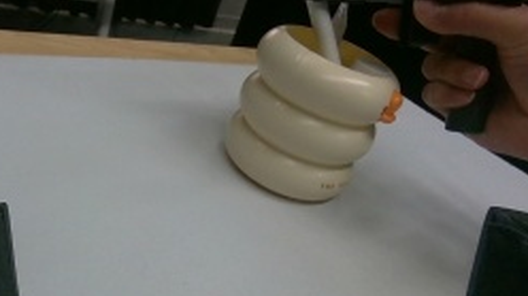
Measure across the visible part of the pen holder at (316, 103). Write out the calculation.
Physical size: about 9.6 cm
Opposite edges: (241, 89), (371, 141)
Size in the image = sqrt((371 - 241)^2 + (141 - 89)^2) = 140 px
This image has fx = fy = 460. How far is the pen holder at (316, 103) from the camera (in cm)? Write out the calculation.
Distance from the camera = focal length * physical size / size in the image = 460 * 9.6 / 140 = 31.5 cm
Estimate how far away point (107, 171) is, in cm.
29.1
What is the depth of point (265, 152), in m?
0.32
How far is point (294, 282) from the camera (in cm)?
26.5
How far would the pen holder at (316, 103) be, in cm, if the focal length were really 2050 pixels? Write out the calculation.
Distance from the camera = focal length * physical size / size in the image = 2050 * 9.6 / 140 = 140.6 cm
